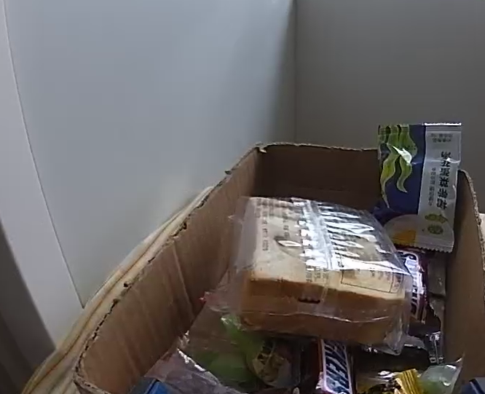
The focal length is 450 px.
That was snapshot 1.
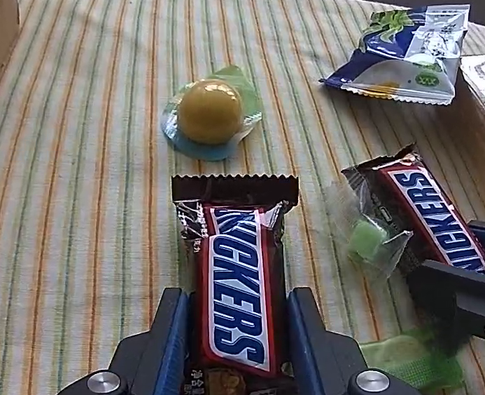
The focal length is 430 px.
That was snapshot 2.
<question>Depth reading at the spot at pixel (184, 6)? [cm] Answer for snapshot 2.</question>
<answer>22.5 centimeters</answer>
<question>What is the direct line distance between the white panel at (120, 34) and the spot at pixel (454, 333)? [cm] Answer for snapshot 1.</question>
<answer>28.3 centimeters</answer>
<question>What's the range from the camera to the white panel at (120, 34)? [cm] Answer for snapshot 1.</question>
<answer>28.9 centimeters</answer>
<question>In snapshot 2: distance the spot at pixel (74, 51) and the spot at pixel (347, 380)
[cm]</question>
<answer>18.4 centimeters</answer>
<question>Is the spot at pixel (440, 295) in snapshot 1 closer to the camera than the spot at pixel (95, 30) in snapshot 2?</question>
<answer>No</answer>
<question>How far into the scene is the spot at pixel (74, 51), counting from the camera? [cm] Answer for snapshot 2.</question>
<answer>18.9 centimeters</answer>
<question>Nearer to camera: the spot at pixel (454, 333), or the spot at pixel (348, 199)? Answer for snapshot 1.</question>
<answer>The spot at pixel (454, 333)</answer>
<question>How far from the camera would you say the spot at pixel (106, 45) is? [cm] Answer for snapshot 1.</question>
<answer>27.6 centimeters</answer>
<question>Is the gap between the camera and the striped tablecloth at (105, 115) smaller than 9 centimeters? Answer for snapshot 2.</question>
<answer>No</answer>
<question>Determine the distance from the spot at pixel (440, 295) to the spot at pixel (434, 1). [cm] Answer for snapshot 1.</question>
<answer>57.0 centimeters</answer>
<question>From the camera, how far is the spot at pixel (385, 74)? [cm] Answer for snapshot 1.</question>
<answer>72.6 centimeters</answer>
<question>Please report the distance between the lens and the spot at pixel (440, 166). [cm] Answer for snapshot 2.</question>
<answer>18.6 centimeters</answer>
